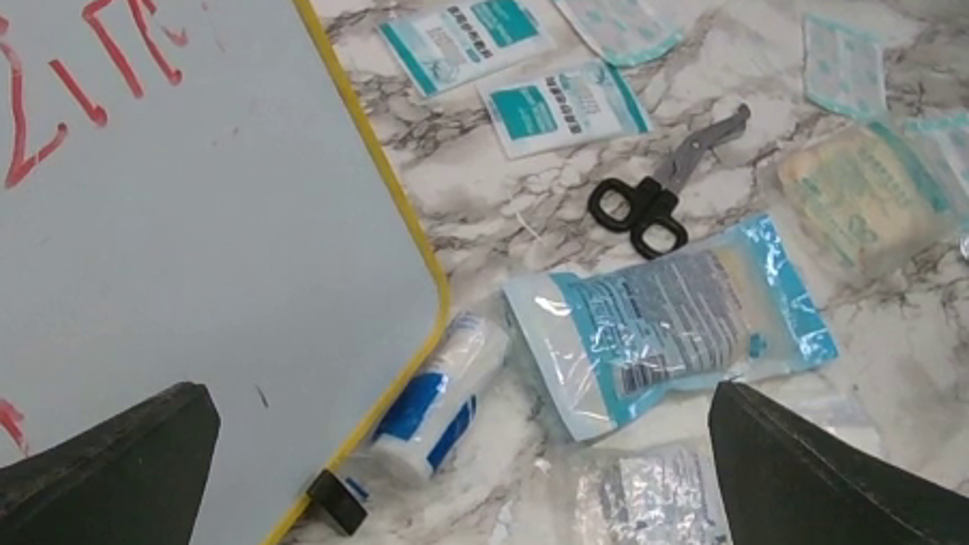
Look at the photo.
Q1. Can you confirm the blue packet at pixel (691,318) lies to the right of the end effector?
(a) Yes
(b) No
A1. a

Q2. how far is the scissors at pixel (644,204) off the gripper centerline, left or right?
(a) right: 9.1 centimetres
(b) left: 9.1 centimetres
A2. a

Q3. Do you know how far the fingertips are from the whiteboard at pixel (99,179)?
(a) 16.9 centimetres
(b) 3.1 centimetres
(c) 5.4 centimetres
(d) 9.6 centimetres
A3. a

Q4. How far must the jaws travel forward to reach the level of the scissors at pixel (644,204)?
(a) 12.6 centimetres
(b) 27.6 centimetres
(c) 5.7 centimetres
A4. b

